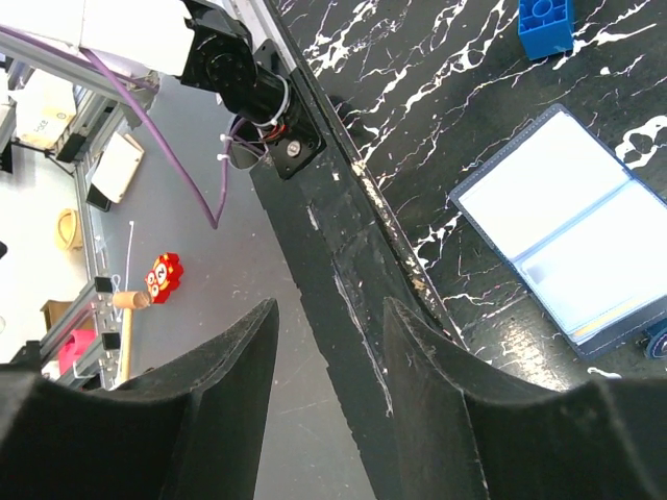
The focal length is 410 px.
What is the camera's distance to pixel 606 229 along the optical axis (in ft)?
0.90

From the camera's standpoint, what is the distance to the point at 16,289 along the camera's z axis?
199.9cm

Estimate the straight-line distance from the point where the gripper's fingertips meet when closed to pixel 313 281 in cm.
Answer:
29.1

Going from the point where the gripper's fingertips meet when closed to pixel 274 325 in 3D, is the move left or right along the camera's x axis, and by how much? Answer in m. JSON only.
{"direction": "left", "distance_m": 0.019}

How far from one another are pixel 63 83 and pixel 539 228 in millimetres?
991

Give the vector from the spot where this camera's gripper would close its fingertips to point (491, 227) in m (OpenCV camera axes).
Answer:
(0.123, -0.040, 0.166)

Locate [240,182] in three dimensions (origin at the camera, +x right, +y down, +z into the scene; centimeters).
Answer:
(-12.3, -9.4, 53.8)

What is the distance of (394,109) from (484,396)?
38.1 cm

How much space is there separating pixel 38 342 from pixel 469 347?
0.89m

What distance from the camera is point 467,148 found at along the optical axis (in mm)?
354

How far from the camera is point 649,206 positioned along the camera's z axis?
0.859 feet

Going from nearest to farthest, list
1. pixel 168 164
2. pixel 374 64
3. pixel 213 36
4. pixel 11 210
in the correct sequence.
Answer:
pixel 213 36, pixel 374 64, pixel 168 164, pixel 11 210

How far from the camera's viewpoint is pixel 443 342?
0.333 ft

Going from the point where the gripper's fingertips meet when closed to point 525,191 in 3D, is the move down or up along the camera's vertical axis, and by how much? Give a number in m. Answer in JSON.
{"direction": "up", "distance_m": 0.067}

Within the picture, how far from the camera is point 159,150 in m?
0.68

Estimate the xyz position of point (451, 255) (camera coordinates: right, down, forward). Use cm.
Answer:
(10.1, 0.1, 35.0)

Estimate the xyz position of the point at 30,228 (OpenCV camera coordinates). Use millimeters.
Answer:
(-1642, -138, 2187)

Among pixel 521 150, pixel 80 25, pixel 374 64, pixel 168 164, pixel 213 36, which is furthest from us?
pixel 168 164

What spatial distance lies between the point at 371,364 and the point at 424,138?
0.710ft

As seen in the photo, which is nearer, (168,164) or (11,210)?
(168,164)

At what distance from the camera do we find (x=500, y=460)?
54 millimetres

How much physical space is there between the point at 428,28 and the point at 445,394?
41.2 centimetres

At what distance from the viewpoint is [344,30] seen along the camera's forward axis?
0.46m

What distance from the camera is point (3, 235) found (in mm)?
2074

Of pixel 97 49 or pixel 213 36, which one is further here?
pixel 213 36

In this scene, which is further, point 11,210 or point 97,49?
point 11,210

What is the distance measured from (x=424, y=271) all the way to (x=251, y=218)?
0.806 ft
